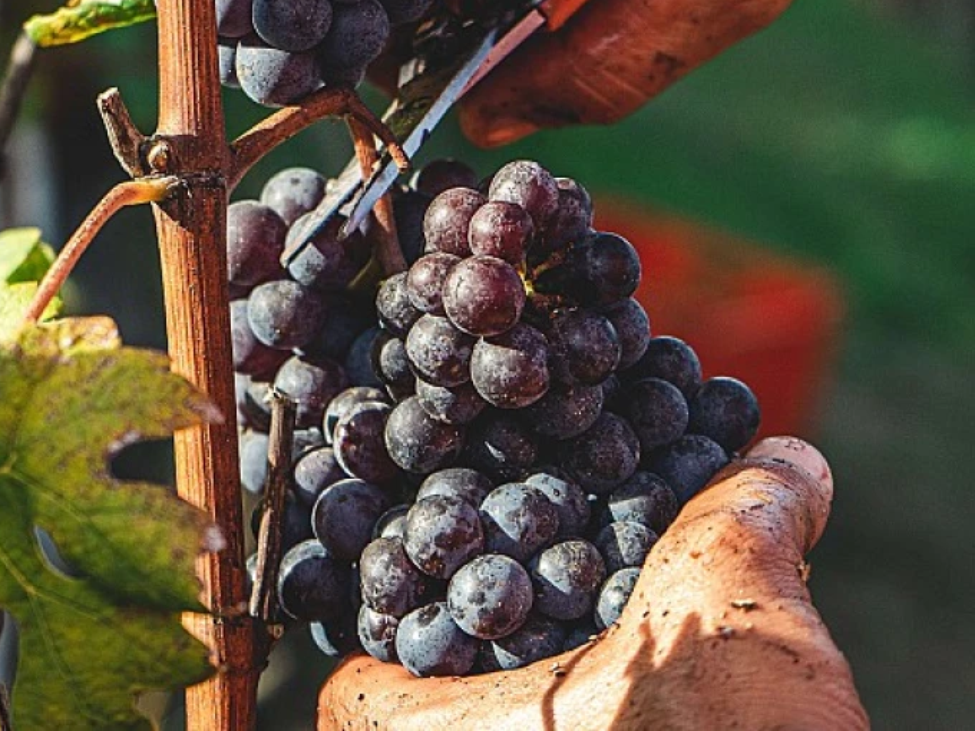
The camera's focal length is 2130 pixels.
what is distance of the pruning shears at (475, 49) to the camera approx. 15.2 inches
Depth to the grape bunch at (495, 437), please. approx. 13.5 inches
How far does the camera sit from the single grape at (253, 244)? approx. 14.6 inches
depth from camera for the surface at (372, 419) approx. 13.8 inches
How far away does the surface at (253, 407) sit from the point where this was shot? approx. 15.0 inches
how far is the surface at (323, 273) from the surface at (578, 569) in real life approx. 2.7 inches
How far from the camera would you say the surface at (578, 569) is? approx. 13.1 inches
